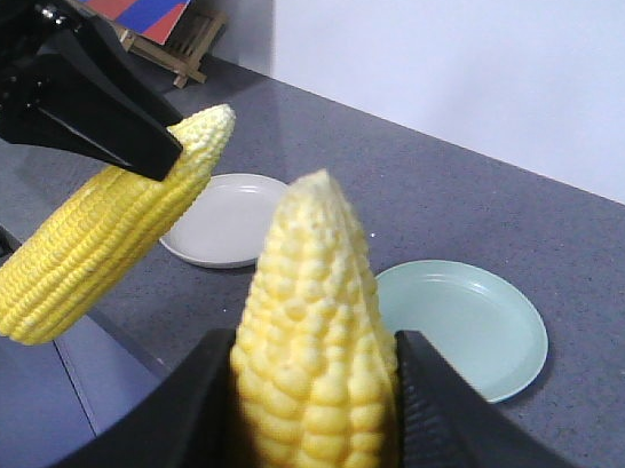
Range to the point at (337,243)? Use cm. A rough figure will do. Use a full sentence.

The distance from the camera to the point at (337,243) is 11 cm.

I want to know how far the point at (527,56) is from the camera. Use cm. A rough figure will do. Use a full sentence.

The point at (527,56) sits 82 cm from the camera.

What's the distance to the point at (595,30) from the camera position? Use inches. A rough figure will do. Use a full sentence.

From the lens, the point at (595,30) is about 30 in away.

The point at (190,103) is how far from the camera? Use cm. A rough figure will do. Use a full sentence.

The point at (190,103) sits 108 cm from the camera.

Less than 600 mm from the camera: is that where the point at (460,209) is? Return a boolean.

False

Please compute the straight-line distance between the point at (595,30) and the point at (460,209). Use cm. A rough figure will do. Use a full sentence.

The vector from the point at (595,30) to the point at (460,209) has a length of 29 cm.

